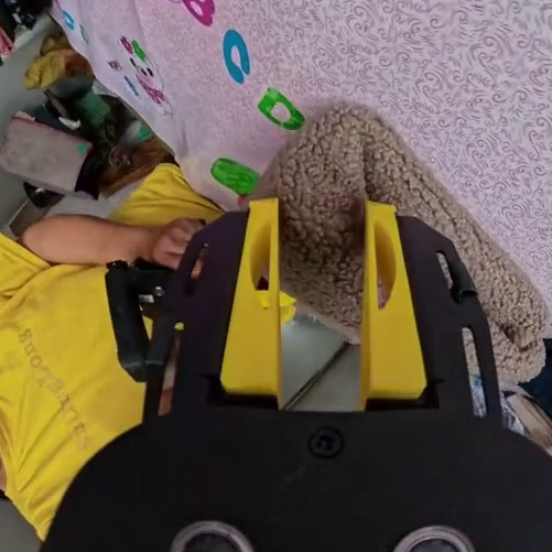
### Estimate depth: point (173, 94). Answer in centimeters. No need to be exact. Don't use digits.
thirty-seven centimetres

### distance camera point (233, 95)
Answer in centimeters. No need to be exact. Don't use digits.
twenty-eight centimetres

### Give me the range from the camera to point (67, 262). Answer in centimeters. No need to be exact. Don't use digits.
fifty-four centimetres

### What's the length of the vector from point (119, 9) to point (67, 262)? Answer in centimeters. No need to be exact. Don't use digits.
forty-five centimetres

